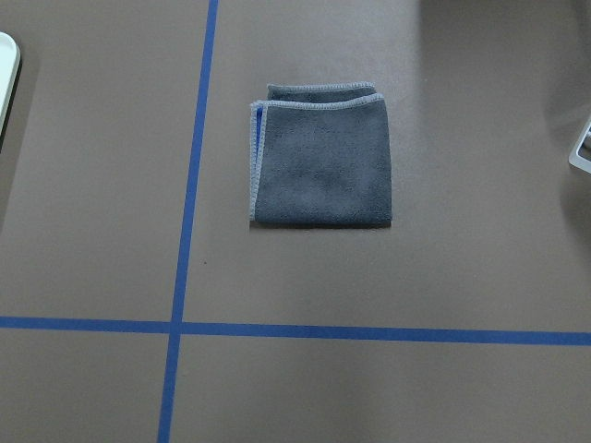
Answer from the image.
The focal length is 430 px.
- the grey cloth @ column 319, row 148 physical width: 12.6 cm
